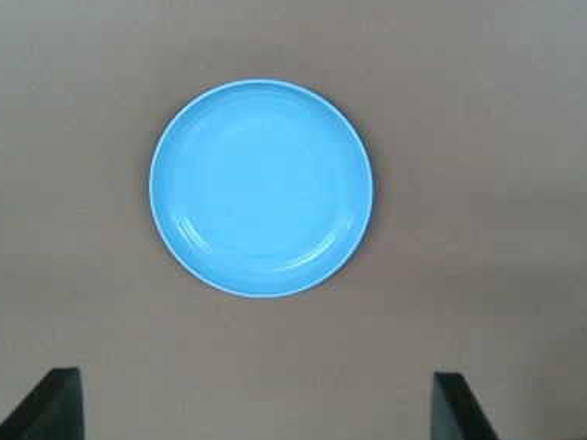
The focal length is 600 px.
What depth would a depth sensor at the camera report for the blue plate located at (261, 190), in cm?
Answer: From the viewpoint of this photo, the blue plate located at (261, 190) is 54.3 cm away.
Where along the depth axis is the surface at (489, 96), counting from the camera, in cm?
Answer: The surface at (489, 96) appears at a camera distance of 52.0 cm.
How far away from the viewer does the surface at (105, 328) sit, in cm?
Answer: The surface at (105, 328) appears at a camera distance of 59.1 cm.
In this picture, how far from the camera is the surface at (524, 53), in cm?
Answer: From the viewpoint of this photo, the surface at (524, 53) is 50.9 cm away.
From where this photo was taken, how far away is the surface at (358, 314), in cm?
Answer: The estimated depth of the surface at (358, 314) from the camera is 58.0 cm.
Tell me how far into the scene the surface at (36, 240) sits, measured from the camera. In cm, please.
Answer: Measured from the camera, the surface at (36, 240) is 56.9 cm away.
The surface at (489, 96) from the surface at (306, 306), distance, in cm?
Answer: The vector from the surface at (489, 96) to the surface at (306, 306) has a length of 25.9 cm.
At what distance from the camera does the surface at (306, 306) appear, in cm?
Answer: Seen from the camera, the surface at (306, 306) lies at a depth of 57.9 cm.
